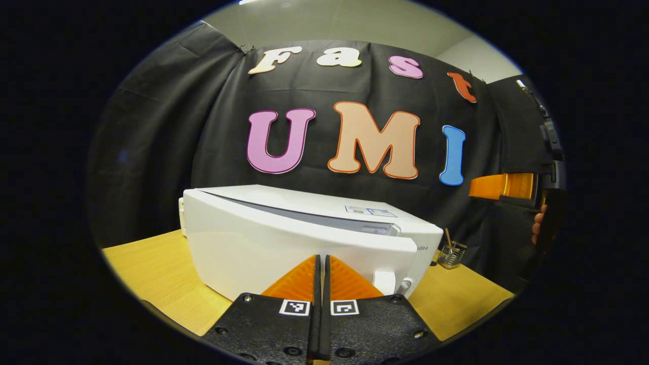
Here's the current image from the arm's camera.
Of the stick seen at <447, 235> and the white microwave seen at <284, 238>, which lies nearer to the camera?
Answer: The white microwave is closest.
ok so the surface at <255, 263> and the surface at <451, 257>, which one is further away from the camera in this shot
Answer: The surface at <451, 257> is farther.
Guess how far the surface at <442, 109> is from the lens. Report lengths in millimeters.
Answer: I'd estimate 498 mm.
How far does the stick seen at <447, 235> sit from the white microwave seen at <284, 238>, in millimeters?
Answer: Estimated: 601 mm.
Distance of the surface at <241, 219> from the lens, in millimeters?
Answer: About 150 mm.
